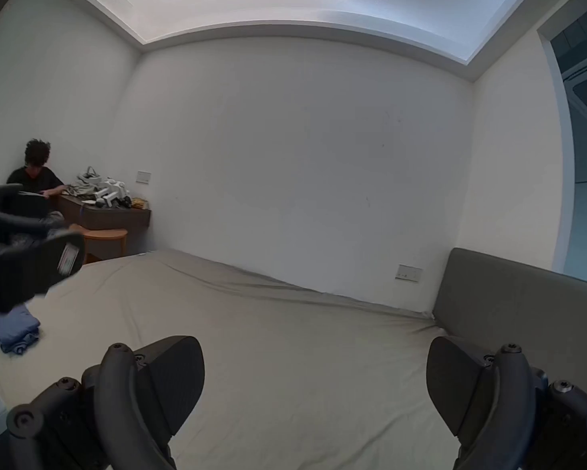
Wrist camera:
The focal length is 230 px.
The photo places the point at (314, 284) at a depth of 1.47 meters.
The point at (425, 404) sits 0.50 meters from the camera.
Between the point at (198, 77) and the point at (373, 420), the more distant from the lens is the point at (198, 77).
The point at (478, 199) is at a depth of 1.09 meters.
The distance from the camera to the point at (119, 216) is 1.34 meters.
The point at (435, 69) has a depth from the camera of 1.21 meters.
